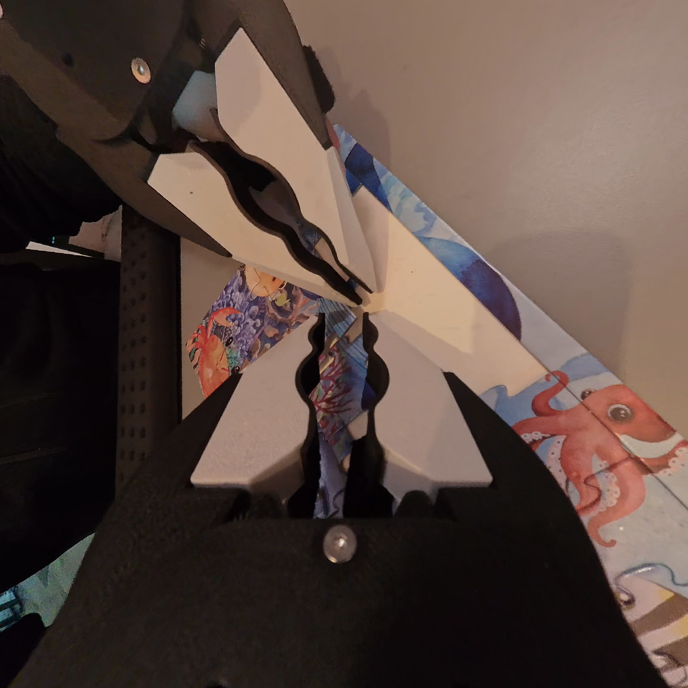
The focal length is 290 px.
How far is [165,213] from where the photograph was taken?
12.2cm

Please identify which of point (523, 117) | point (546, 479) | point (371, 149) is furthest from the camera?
point (371, 149)

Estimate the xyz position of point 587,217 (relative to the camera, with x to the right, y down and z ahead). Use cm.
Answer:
(9.0, -4.7, 10.7)

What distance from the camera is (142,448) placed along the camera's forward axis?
0.26 meters

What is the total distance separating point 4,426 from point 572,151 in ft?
1.35

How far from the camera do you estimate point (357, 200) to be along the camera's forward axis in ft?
0.55

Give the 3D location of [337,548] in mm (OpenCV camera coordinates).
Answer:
(-1, 37, 52)

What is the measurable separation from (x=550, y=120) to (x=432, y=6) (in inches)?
3.87

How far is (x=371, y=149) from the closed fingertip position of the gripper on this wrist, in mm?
98

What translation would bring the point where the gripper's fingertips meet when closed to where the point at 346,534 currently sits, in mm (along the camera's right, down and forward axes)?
(0, 49, -101)

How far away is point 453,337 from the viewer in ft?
0.43

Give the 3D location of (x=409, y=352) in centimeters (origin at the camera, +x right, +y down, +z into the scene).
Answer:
(2.4, 0.3, 10.3)

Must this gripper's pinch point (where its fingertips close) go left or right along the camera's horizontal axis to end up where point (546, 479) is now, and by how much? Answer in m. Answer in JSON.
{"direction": "right", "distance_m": 0.044}

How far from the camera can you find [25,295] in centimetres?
28.1

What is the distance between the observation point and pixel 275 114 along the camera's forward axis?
10.1 centimetres

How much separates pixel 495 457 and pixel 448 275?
3.55 inches

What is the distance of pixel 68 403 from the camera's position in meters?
0.27

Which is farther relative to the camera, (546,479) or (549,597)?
(546,479)

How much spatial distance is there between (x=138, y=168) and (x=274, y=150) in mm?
55

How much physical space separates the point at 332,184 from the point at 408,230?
0.05 meters

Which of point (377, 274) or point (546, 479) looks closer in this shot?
point (546, 479)

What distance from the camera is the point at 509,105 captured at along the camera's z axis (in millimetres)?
125

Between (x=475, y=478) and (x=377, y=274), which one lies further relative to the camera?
(x=377, y=274)

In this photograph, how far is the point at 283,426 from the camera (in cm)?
7.5

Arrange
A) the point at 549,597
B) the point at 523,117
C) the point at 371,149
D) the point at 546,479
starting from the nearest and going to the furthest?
the point at 549,597 < the point at 546,479 < the point at 523,117 < the point at 371,149

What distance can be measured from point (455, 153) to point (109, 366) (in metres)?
0.37

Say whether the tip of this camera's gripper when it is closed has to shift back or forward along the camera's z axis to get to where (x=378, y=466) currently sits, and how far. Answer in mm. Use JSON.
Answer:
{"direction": "back", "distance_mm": 79}
